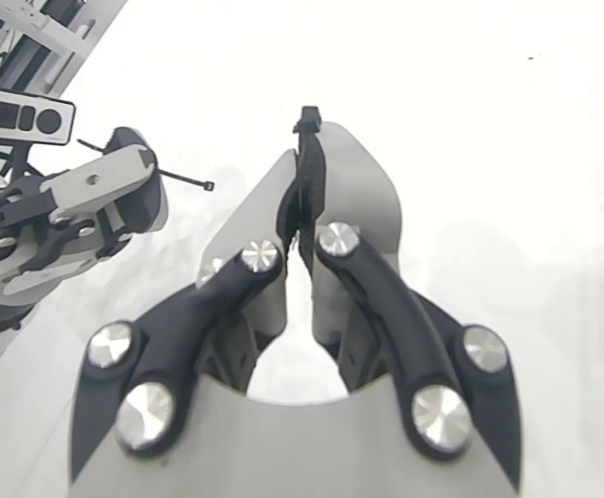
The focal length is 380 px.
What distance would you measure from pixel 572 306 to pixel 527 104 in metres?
0.13

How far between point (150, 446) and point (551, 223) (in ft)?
0.77

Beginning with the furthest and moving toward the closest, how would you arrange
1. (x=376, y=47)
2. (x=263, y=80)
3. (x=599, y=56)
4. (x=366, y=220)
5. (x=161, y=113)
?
(x=161, y=113) → (x=263, y=80) → (x=376, y=47) → (x=599, y=56) → (x=366, y=220)

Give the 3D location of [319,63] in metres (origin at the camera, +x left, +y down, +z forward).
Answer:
(-0.016, -0.172, 0.322)

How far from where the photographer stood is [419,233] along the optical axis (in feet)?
0.85

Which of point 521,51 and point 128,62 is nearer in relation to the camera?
point 521,51

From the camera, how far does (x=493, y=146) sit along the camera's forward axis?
0.791 ft

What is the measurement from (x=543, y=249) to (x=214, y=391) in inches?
8.54

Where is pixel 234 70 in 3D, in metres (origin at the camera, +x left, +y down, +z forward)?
(0.072, -0.190, 0.374)

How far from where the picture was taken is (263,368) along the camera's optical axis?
0.993 ft

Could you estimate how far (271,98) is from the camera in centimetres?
34.4

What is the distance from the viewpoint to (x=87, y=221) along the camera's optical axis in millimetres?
215

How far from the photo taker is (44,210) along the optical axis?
0.20 metres

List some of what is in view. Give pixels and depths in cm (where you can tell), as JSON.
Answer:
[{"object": "black strip", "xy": [311, 119], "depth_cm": 11.8}, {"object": "thin black zip tie", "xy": [184, 179]}]

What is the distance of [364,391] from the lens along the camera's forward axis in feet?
0.23

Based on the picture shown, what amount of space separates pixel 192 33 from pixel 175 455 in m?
0.47

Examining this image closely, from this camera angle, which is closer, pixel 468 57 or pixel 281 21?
pixel 468 57

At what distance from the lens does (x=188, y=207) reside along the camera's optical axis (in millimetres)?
374
